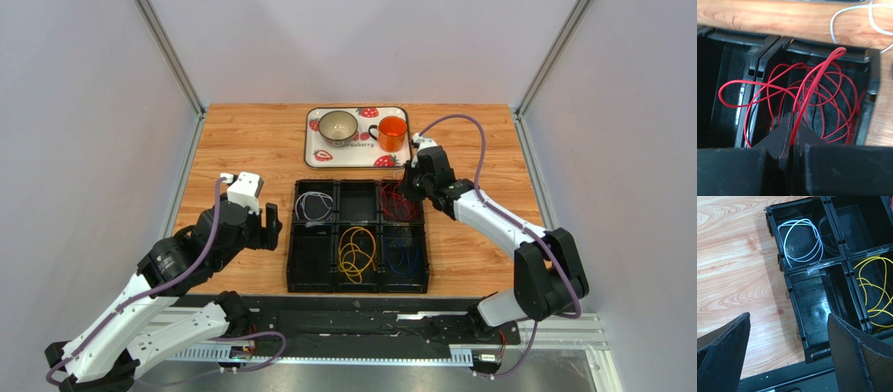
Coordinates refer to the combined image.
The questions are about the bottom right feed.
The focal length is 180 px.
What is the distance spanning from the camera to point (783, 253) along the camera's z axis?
324mm

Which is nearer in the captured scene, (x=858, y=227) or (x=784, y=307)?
(x=784, y=307)

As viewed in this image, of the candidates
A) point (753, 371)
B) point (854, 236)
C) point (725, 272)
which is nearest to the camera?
point (753, 371)

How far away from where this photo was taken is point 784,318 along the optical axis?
1.274ft

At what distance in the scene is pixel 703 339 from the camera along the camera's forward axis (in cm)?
8.7

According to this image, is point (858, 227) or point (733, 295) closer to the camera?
point (733, 295)

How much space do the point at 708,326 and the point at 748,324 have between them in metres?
0.278

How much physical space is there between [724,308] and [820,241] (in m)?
0.264

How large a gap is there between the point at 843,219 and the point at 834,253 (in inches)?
5.26

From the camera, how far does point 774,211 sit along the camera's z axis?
0.383 m

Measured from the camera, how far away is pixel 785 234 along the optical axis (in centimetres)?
41.6

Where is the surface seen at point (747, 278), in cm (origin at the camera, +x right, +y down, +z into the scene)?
(-10.7, -3.4, 39.5)

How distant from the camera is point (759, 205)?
42.4 centimetres

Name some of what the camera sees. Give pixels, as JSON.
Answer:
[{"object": "yellow cable", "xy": [879, 285]}, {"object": "white cable", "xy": [817, 243]}]

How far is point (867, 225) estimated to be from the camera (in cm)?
43.1

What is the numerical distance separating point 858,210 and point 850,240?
0.086 metres

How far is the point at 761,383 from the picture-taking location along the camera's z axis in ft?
1.217

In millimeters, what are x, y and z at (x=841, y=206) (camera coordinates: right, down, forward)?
(114, -213, 434)
